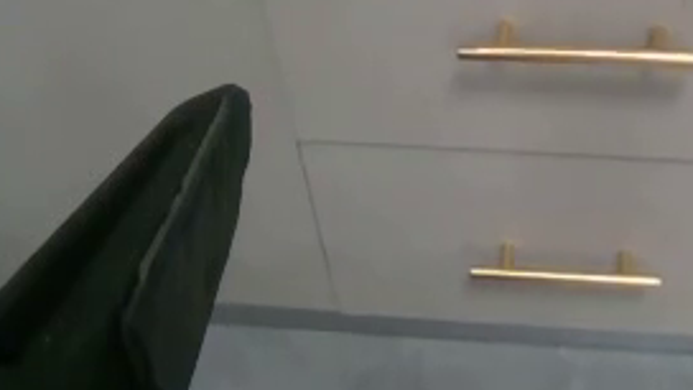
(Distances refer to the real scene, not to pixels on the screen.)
Measure the straight-line distance from point (663,149) to point (222,21). Round it.

12 in

Measure the straight-line distance from point (551,72) to point (276,87). Round it.

7 in

Measure the straight-line distance from point (243,1) to point (3,212). Round it.

13 in

Depth reading at point (222,21)? Round it.

22 in

From this vantage point, how far off is point (276,87)? Round it.

23 in

Quick one: depth of point (551,72)? Round it.

20 in

